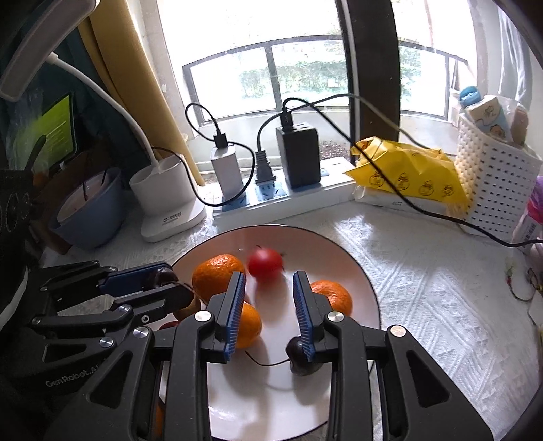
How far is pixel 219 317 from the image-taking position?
78 mm

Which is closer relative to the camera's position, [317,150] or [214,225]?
[317,150]

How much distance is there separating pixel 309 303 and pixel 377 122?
0.270 m

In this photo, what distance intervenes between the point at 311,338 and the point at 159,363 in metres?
0.062

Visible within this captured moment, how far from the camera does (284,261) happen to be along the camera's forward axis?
0.181 m

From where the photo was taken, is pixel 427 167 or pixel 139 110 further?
pixel 139 110

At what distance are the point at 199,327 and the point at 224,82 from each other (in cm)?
184.3

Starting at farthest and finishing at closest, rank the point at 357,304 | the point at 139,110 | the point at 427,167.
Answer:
the point at 139,110, the point at 427,167, the point at 357,304

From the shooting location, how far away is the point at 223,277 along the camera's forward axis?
142mm

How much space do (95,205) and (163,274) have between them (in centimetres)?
19.0

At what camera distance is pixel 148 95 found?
0.212 metres

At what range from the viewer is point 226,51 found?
1.241 metres

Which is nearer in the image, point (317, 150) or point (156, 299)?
point (156, 299)

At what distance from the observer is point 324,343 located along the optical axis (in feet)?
0.224

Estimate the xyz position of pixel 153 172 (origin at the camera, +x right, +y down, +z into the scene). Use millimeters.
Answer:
(-163, -67, 252)

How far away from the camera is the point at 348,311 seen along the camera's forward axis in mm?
117

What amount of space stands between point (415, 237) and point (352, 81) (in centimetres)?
24.1

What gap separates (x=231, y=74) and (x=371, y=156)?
1681 millimetres

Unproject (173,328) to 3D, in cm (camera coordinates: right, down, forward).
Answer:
(-4.2, 4.6, 7.4)

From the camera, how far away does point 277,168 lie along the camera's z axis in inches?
10.53

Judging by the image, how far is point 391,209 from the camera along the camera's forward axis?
0.719 ft

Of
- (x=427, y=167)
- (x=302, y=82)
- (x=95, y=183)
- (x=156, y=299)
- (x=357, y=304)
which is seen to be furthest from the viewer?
(x=302, y=82)

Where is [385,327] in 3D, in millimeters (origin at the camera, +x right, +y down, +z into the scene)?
(87, 81, 126)
